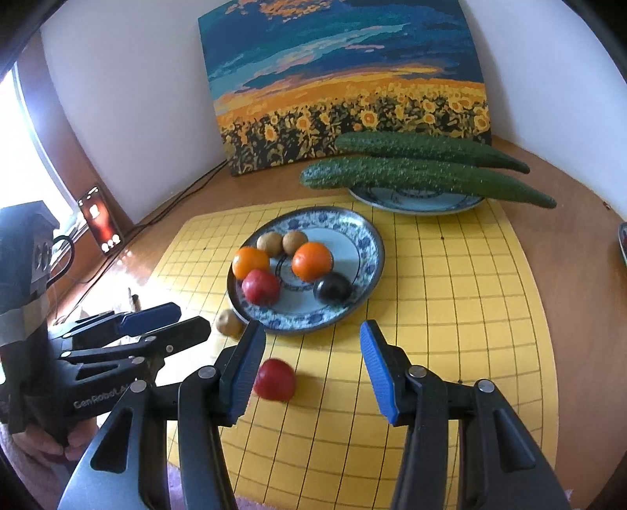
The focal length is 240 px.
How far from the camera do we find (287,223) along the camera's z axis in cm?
26.8

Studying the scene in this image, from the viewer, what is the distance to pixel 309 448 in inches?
4.97

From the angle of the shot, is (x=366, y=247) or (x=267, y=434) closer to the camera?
(x=267, y=434)

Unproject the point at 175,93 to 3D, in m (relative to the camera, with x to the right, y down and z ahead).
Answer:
(-0.301, -0.366, 0.361)

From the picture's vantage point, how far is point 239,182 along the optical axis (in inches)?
16.51

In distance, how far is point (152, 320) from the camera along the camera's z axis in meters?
0.16

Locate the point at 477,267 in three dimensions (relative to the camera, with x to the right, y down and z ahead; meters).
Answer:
(0.144, 0.003, 0.179)

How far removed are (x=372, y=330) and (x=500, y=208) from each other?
0.24 metres

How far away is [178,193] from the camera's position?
1.627 ft

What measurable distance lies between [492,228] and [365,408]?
210 millimetres

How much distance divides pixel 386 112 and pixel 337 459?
0.43 meters

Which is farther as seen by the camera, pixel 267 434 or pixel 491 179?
pixel 491 179

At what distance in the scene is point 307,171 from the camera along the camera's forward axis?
0.26 metres

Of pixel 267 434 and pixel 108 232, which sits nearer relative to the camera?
pixel 267 434

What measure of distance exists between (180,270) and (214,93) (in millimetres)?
344

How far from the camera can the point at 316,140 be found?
374mm

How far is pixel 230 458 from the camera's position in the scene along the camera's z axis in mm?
128

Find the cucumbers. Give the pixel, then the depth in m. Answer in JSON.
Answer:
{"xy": [423, 177], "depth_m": 0.202}
